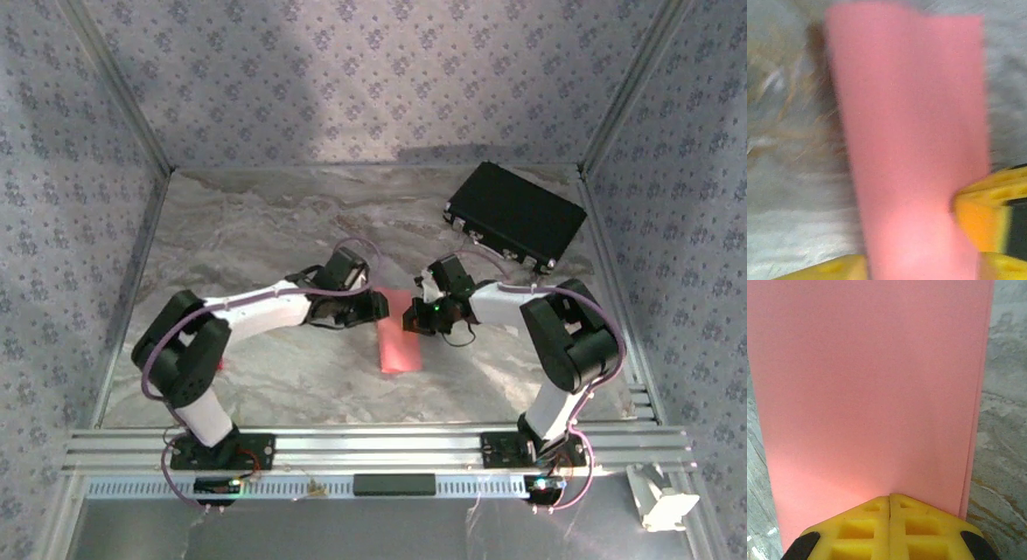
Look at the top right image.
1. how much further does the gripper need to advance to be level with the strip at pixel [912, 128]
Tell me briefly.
6.5 centimeters along the approach axis.
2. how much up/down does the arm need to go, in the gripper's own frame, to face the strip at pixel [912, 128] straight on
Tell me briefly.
That's 2.3 centimeters up, gripper frame.
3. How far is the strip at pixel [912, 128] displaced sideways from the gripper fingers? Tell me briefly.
Should be 0.4 centimeters left.
